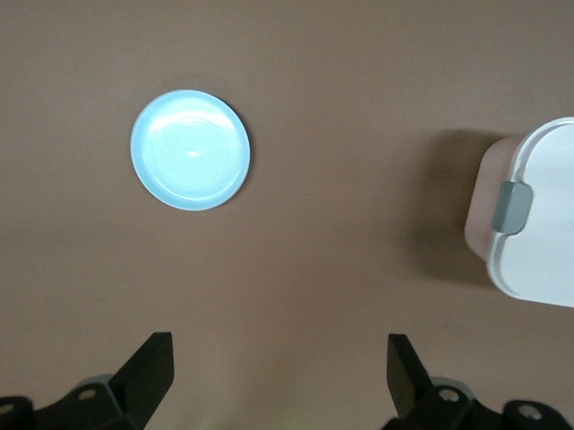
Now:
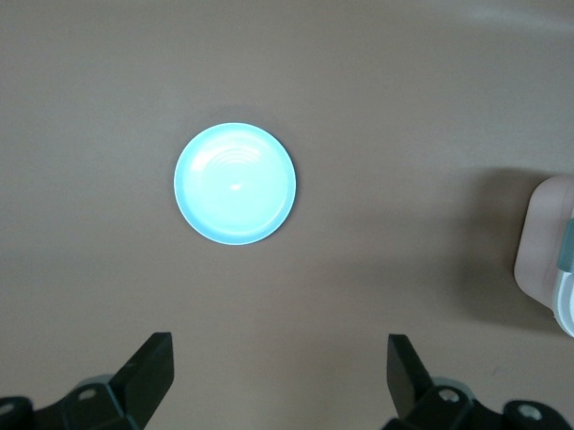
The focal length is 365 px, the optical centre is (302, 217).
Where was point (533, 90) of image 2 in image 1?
[487, 49]
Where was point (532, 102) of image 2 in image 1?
[486, 62]
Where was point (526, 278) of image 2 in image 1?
[472, 235]
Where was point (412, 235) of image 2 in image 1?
[367, 197]
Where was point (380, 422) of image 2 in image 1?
[339, 370]
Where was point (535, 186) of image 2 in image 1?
[487, 147]
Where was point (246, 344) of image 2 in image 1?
[212, 302]
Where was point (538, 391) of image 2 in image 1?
[486, 339]
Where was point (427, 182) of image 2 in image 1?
[381, 145]
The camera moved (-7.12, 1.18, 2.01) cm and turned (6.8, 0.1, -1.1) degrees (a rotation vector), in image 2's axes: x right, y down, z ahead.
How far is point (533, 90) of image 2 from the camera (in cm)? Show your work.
Match in image 1: (487, 49)
Lens distortion: small
With the camera's turn undone = (487, 49) rotated by (-6.8, -0.1, 1.1) degrees = (481, 102)
Disparity in x = 481 - 533 = -52 px
Pixels from centre = 481 - 302 = 179 px
Depth = (focal length * move right - pixels from centre * move ahead) / disparity = (365 * (-7.12) - 179 * 2.01) / (-52) = (-2598.8 - 359.79) / (-52) = -2958.59 / (-52) = 56.9 cm
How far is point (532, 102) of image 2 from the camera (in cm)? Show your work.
Match in image 1: (486, 62)
Lens distortion: small
With the camera's turn undone = (486, 62) rotated by (-6.8, -0.1, 1.1) degrees = (480, 114)
Disparity in x = 480 - 532 = -52 px
Pixels from centre = 480 - 302 = 178 px
Depth = (focal length * move right - pixels from centre * move ahead) / disparity = (365 * (-7.12) - 178 * 2.01) / (-52) = (-2598.8 - 357.78) / (-52) = -2956.58 / (-52) = 56.9 cm
